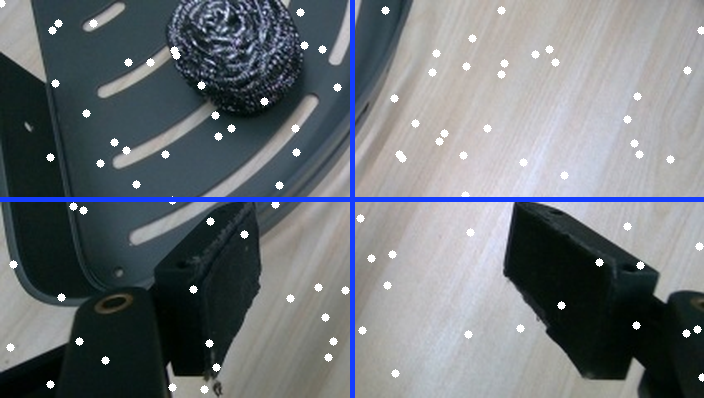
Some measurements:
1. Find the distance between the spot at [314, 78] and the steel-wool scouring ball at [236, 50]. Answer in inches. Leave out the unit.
2.0
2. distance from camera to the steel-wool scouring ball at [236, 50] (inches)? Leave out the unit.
6.1
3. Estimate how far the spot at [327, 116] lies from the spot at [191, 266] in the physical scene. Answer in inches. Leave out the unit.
5.5
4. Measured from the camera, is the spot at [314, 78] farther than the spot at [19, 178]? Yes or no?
yes
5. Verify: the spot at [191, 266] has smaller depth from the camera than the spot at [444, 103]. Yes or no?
yes
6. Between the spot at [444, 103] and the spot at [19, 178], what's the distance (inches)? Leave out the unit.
8.0
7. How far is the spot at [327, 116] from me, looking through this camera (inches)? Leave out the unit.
7.6
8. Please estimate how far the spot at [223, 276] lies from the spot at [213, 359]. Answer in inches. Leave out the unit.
0.6
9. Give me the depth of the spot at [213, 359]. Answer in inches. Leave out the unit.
2.7
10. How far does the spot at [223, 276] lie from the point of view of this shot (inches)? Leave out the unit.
3.0
